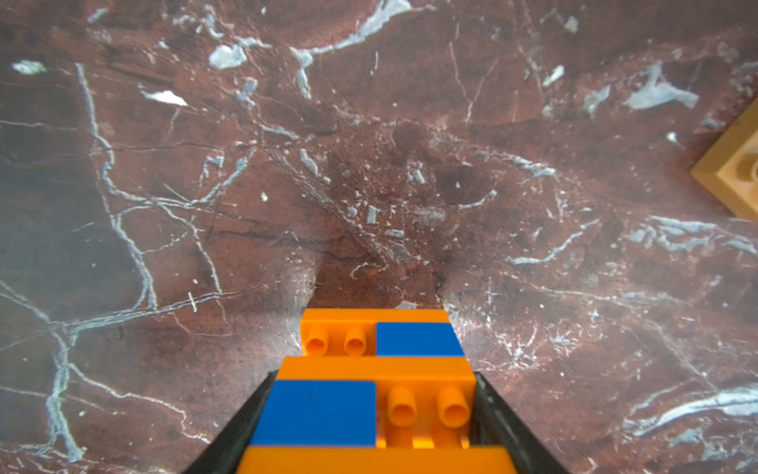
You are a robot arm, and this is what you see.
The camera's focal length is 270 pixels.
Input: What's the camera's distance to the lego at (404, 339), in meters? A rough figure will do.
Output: 0.10 m
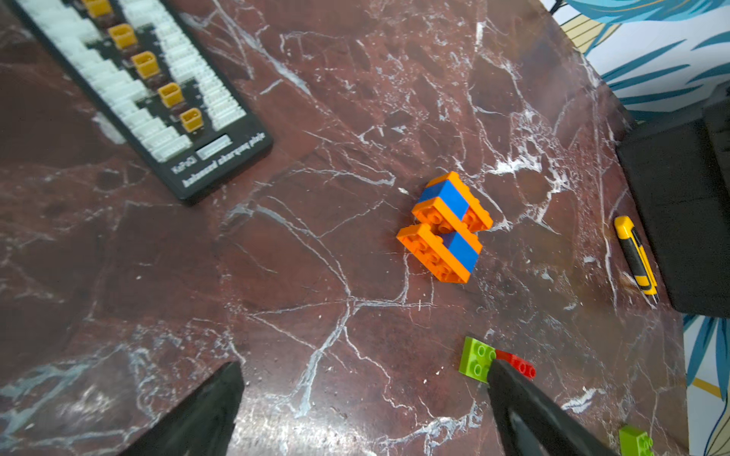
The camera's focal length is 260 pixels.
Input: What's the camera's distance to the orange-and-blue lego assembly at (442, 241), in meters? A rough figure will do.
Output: 0.22 m
